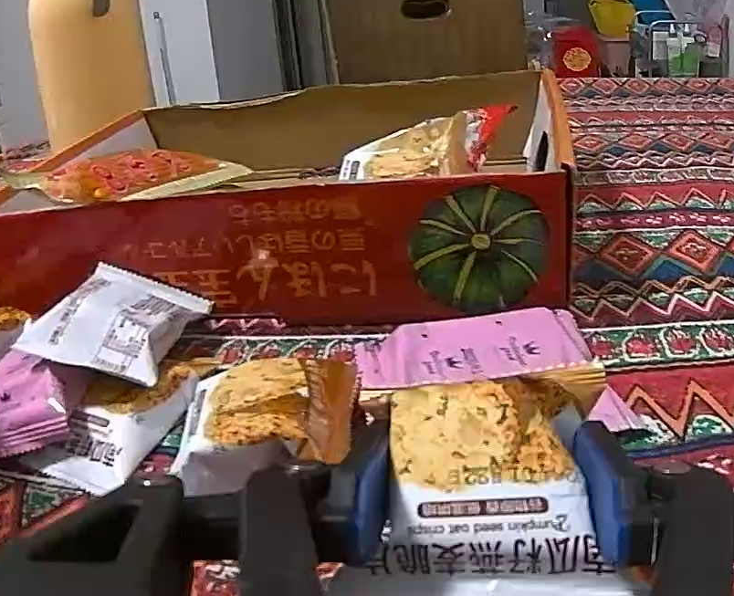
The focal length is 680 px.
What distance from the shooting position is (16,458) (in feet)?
0.824

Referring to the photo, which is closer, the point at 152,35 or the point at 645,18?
the point at 645,18

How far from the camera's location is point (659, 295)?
292 mm

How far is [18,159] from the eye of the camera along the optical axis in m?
0.794

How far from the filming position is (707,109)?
0.580 meters

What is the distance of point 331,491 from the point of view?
104 mm

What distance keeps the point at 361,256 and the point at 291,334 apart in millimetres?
51

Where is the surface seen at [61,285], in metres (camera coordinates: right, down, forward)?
(-0.162, -0.006, 0.333)

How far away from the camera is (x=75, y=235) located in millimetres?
313

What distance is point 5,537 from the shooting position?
0.212 metres

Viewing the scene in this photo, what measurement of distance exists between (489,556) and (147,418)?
0.582 ft

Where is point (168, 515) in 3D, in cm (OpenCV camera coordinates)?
(-2.8, 2.9, 8.7)

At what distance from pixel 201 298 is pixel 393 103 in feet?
0.754

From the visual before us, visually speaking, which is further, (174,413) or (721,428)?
(174,413)

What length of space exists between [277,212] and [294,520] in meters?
0.211

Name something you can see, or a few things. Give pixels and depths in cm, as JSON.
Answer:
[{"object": "pink packet", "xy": [487, 349], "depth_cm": 24.0}]

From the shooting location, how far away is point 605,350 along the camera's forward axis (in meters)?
0.262

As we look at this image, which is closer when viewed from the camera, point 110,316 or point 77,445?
point 77,445
